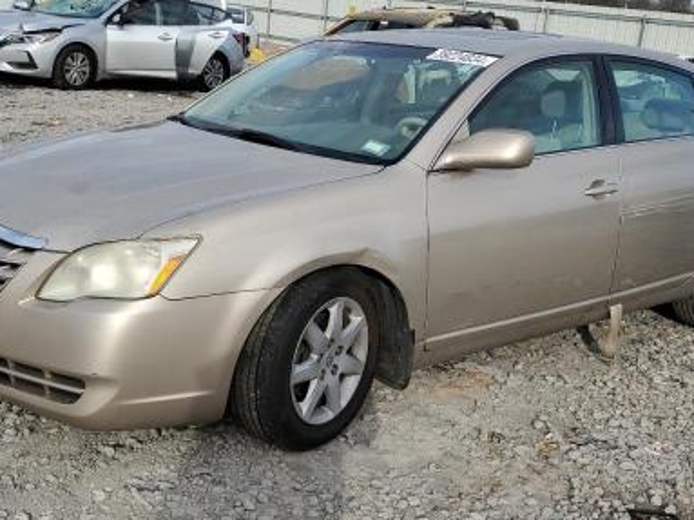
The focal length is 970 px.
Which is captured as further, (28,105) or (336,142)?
(28,105)

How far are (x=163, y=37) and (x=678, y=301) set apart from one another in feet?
37.2

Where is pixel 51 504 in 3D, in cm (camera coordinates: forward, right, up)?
(321, -98, -81)

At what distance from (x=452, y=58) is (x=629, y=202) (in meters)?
1.10

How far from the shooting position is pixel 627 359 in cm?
512

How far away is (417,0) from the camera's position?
101 feet

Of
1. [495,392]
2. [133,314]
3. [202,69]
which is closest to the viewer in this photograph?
[133,314]

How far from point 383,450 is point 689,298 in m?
2.45

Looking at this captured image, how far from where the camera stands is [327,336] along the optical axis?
3613 millimetres

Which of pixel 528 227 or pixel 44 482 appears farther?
pixel 528 227

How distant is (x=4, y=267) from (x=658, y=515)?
2488mm

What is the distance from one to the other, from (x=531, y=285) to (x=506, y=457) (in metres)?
0.80

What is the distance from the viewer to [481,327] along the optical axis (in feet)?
13.7

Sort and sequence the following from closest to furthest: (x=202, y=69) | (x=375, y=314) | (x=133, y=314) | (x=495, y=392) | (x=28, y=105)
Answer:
(x=133, y=314) → (x=375, y=314) → (x=495, y=392) → (x=28, y=105) → (x=202, y=69)

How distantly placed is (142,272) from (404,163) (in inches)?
47.1

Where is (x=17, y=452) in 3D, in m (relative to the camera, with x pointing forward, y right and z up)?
(3.50, -1.19, -0.69)

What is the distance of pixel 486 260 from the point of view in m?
4.05

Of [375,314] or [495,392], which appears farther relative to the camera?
[495,392]

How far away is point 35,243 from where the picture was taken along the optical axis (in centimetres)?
327

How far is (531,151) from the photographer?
3.94m

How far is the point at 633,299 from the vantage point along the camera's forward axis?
16.2ft

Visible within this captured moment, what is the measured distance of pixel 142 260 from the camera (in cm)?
322

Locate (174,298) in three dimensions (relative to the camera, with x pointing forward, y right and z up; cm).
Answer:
(320, -57, -13)
